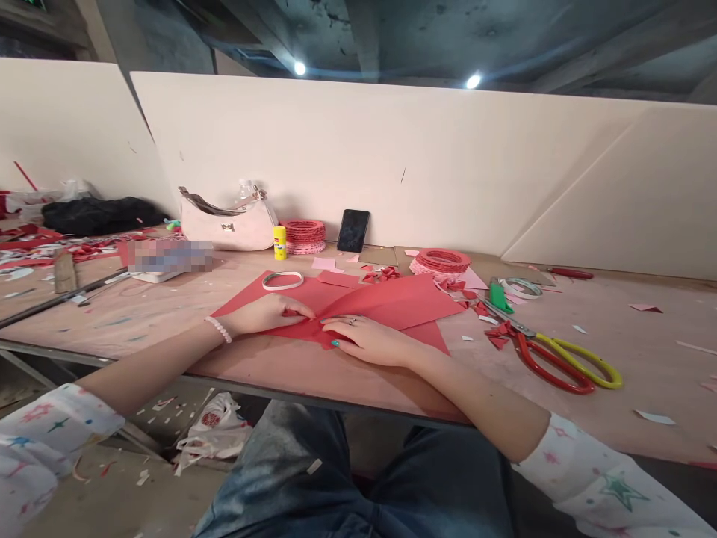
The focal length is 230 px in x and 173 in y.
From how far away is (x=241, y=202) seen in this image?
61.2 centimetres

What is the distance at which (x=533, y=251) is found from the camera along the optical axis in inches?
29.99

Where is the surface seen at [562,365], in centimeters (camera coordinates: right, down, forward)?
(30.5, 19.3, 38.0)

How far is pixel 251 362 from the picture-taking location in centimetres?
30.2

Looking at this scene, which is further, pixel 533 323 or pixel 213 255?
pixel 213 255

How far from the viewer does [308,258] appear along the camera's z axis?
623mm

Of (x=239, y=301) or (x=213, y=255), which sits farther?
(x=213, y=255)

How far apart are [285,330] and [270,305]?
0.070m

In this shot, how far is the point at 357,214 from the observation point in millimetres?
689

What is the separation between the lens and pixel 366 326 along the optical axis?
0.344 m

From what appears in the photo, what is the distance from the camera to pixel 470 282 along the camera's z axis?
0.596 meters

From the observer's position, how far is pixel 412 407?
275mm

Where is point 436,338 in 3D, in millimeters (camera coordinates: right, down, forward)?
(126, 152, 396)

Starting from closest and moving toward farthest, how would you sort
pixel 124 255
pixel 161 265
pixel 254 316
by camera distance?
pixel 254 316 < pixel 161 265 < pixel 124 255

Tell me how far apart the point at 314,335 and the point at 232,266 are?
12.80 inches

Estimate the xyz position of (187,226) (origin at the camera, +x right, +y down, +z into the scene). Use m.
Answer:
(-0.434, -0.144, 0.564)

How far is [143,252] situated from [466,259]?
2.697ft

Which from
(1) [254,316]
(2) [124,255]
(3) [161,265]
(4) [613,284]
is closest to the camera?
(1) [254,316]

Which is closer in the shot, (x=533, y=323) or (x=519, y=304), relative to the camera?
(x=533, y=323)

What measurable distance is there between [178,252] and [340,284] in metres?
0.382

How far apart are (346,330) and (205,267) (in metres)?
0.431

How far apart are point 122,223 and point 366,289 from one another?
77.5 centimetres

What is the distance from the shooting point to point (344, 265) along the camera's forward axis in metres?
0.608
